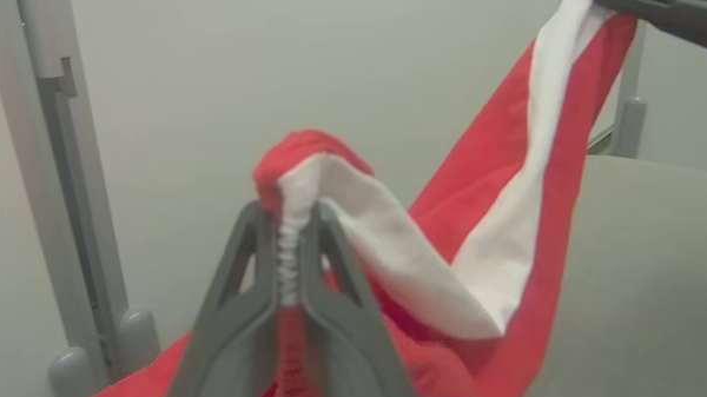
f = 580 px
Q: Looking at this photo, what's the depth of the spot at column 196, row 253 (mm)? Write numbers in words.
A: Six hundred millimetres.
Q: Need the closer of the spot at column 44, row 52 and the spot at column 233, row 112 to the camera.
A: The spot at column 44, row 52.
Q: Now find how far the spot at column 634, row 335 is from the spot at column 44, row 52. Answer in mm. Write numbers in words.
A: Four hundred forty-eight millimetres.
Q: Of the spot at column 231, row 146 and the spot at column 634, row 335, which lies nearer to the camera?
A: The spot at column 634, row 335.
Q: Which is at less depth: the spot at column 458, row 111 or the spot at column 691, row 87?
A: The spot at column 458, row 111.
